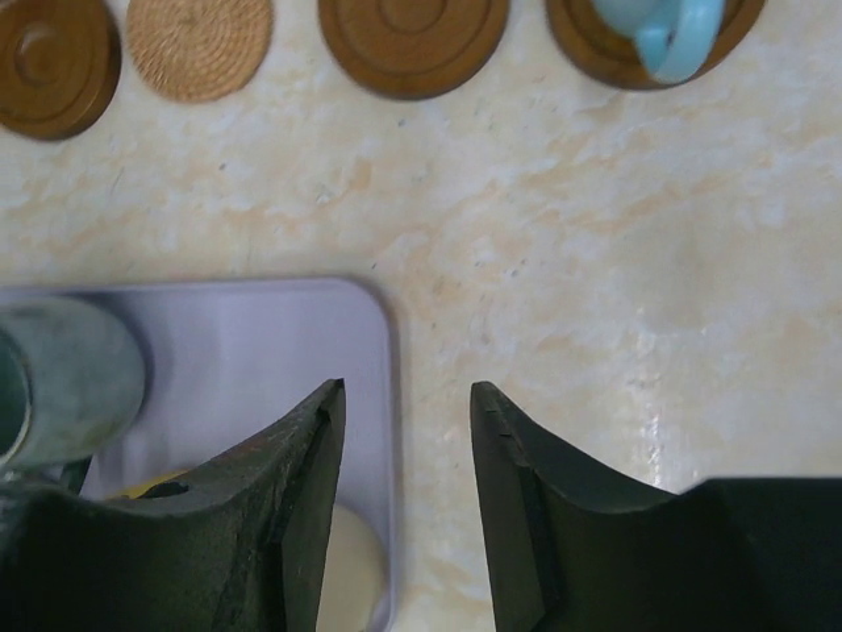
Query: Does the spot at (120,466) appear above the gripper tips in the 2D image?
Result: No.
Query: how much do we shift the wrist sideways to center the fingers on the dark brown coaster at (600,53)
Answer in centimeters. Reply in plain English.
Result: Laterally, the dark brown coaster at (600,53) lies away from the gripper tips by 10 centimeters to the right.
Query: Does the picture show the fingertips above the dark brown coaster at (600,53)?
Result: No.
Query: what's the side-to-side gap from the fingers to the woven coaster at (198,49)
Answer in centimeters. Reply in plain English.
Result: The lateral offset of the woven coaster at (198,49) from the gripper fingertips is 13 centimeters to the left.
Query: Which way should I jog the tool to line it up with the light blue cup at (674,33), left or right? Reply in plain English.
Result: For alignment with the light blue cup at (674,33), the direction of travel is right.
